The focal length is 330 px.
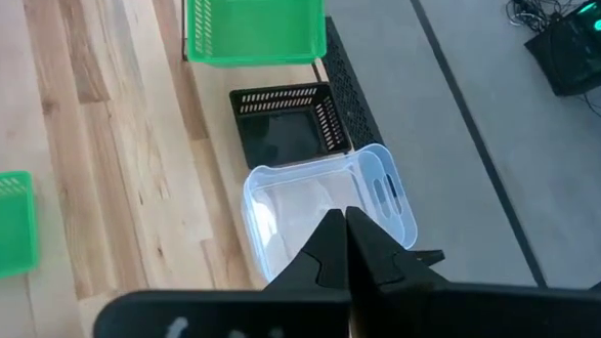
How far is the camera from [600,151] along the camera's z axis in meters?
2.228

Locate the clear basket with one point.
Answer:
(304, 204)

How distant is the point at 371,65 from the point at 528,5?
1.631m

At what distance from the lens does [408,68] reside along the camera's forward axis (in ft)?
6.166

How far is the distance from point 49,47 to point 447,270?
65.68 inches

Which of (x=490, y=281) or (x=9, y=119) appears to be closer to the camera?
(x=9, y=119)

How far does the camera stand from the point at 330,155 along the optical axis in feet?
1.728

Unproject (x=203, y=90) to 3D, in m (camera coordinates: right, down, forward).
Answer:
(-0.145, -0.117, 0.493)

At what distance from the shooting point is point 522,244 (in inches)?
69.71

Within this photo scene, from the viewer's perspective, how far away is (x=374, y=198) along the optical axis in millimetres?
477

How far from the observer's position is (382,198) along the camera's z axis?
465 millimetres

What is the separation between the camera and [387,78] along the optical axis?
1.804 metres

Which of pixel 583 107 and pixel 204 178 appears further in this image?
pixel 583 107

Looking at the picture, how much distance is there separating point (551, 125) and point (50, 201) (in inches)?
104.08

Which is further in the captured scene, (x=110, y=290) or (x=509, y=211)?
(x=509, y=211)

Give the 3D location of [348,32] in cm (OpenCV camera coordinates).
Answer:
(26.7, -75.6, 181.3)

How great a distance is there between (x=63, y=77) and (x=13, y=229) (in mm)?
218

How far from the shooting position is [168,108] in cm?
51.3
